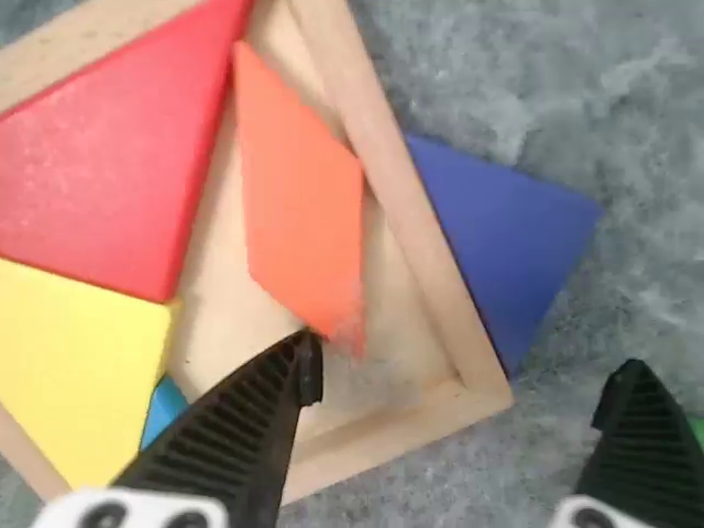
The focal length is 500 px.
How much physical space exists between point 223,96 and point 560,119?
79mm

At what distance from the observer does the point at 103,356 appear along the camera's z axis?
128mm

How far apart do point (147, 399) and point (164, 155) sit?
2.54 inches

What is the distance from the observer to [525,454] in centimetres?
14.6

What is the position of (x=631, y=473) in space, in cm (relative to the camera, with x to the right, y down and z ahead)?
(4.8, 3.6, 8.4)

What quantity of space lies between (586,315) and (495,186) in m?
0.045

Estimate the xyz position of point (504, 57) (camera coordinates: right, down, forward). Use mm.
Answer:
(36, -46, 114)

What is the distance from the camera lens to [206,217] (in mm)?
124

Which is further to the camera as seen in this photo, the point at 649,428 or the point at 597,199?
the point at 597,199

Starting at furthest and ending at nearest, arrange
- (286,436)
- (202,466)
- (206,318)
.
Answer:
(206,318) > (286,436) > (202,466)

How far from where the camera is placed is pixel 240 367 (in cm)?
10.7

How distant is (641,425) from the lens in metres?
0.094

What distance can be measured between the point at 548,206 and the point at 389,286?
4.3 centimetres

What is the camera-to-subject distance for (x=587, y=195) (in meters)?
0.124

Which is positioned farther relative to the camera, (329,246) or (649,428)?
(329,246)

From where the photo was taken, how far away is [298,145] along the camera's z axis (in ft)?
0.373

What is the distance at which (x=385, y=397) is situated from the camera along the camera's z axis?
0.139 metres

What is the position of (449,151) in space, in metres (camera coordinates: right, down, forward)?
(0.024, -0.025, 0.117)

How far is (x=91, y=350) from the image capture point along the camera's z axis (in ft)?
0.419

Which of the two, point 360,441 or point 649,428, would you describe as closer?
point 649,428

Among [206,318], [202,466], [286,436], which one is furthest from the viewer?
[206,318]

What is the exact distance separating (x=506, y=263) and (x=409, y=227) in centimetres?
2.7
